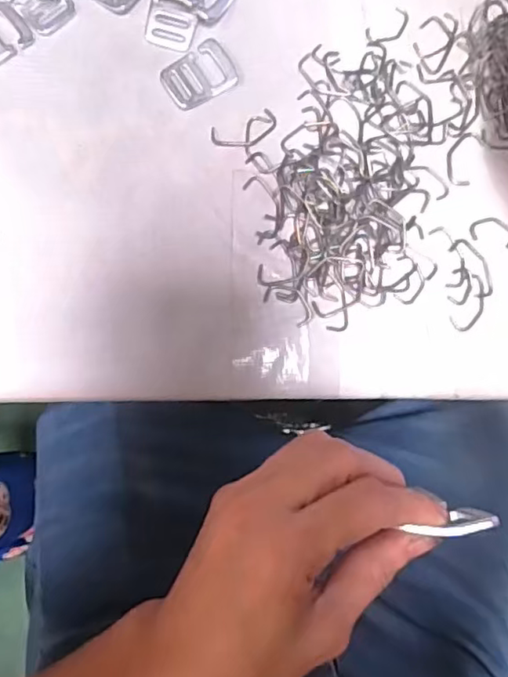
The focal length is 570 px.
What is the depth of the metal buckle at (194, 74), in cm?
35.9
